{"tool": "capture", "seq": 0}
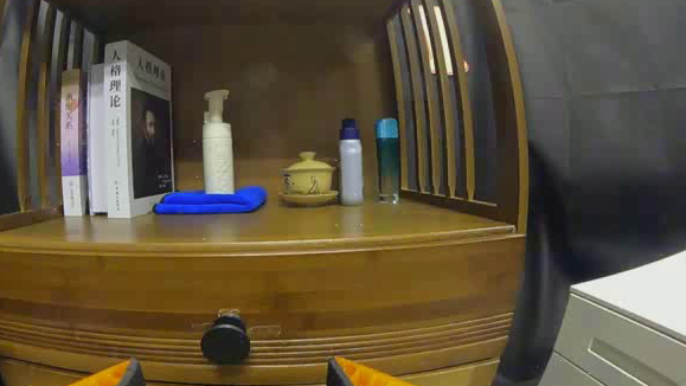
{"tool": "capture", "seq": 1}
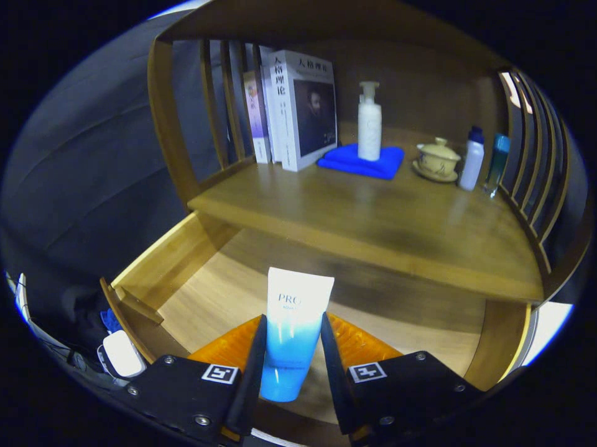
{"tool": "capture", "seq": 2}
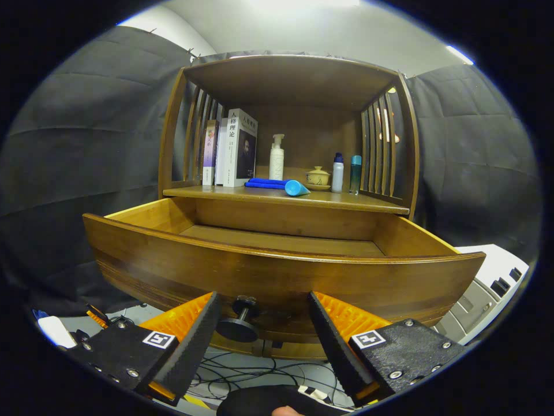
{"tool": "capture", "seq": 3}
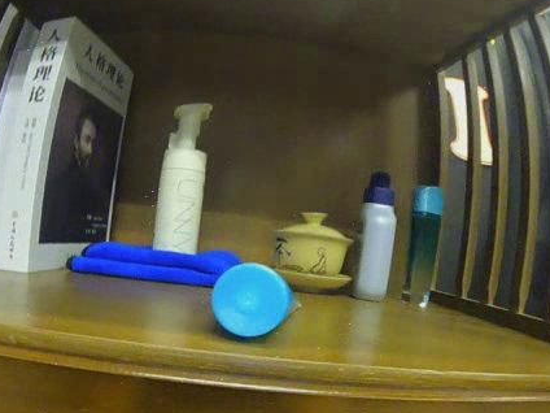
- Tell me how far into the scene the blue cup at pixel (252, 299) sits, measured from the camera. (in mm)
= 165
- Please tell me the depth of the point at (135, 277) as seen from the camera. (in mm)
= 328
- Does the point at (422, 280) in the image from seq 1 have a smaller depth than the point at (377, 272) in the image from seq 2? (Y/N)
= N.
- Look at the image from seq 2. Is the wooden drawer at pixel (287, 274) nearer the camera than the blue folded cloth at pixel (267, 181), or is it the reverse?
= wooden drawer
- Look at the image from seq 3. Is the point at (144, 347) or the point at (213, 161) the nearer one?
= point at (144, 347)
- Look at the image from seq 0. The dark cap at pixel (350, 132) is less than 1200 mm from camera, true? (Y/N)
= Y.
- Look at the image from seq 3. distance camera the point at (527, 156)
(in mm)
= 343
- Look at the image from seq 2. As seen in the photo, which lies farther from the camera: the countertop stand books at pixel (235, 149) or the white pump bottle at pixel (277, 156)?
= white pump bottle
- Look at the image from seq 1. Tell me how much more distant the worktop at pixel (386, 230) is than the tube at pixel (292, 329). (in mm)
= 87
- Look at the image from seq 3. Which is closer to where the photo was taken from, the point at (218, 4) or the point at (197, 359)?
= point at (197, 359)
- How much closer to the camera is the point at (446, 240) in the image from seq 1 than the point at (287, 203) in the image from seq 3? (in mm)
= 340
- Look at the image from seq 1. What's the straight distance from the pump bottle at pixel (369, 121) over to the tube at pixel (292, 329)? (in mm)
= 375
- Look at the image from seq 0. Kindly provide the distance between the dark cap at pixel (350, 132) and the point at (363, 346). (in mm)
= 355
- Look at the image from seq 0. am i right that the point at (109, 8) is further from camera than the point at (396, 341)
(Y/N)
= Y.
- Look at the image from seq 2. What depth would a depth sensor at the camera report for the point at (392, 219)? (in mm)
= 357
